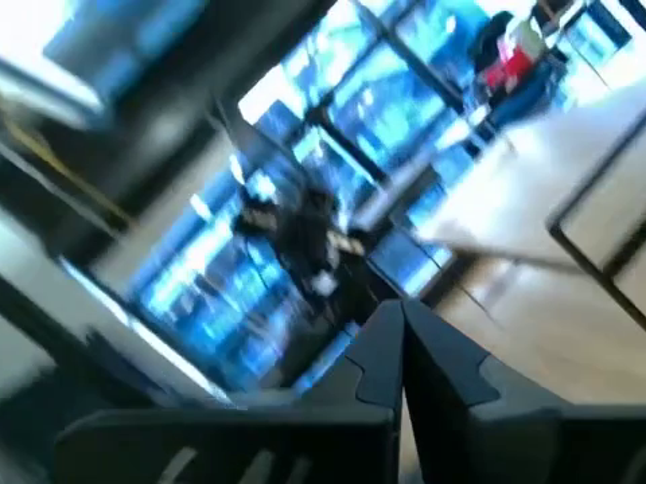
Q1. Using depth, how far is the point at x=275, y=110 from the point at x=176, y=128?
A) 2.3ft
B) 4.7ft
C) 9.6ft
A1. A)

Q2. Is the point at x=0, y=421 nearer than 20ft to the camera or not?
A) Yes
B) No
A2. A)

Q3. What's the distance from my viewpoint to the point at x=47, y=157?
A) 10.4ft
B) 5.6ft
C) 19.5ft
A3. A)

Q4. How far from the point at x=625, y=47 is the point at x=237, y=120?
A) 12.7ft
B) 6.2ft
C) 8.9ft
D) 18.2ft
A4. C)

